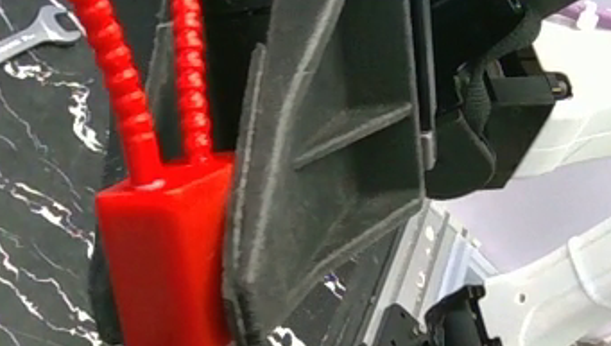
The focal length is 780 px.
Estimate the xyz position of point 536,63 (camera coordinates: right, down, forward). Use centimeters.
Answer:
(9.0, -4.2, 32.0)

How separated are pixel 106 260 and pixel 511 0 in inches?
7.53

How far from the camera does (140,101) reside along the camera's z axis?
126 mm

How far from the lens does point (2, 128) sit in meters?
0.565

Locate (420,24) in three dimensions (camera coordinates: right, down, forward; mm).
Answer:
(27, -35, 195)

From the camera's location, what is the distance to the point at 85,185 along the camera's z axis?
587 mm

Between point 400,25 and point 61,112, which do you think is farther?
point 61,112

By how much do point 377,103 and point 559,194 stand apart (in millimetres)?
721

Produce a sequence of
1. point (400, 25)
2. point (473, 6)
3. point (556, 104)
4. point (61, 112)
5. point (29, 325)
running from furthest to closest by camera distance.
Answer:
1. point (61, 112)
2. point (29, 325)
3. point (556, 104)
4. point (473, 6)
5. point (400, 25)

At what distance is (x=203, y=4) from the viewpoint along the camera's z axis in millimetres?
192

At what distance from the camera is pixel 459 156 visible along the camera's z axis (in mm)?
305

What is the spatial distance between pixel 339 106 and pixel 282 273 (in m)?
0.052

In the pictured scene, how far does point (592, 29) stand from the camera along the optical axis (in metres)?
0.340

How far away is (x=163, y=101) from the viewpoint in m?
0.160

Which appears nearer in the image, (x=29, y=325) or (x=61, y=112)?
(x=29, y=325)

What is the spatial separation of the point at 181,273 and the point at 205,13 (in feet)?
0.282

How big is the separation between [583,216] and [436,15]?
0.631 meters

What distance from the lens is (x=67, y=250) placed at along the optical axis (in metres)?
0.541

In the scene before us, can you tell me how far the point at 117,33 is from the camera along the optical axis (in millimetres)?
121

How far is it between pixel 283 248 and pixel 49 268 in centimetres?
42.1

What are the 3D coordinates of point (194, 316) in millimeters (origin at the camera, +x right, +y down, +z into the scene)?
(-19, 24, 127)

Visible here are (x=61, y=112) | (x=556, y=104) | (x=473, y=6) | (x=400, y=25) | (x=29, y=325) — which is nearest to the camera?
(x=400, y=25)
